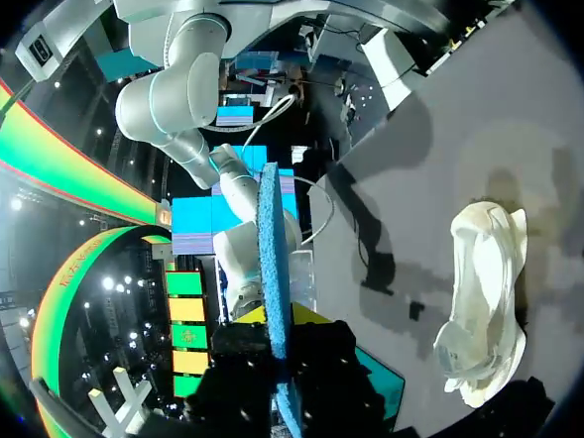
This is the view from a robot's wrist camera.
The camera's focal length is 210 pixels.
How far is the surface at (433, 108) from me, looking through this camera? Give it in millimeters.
271 millimeters

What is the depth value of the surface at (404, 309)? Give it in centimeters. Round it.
37 centimeters

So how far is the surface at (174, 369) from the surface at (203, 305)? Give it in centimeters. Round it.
249 centimeters

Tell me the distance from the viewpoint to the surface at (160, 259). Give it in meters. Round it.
5.51 meters

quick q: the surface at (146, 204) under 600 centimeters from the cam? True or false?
true

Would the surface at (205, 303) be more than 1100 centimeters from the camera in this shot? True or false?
false

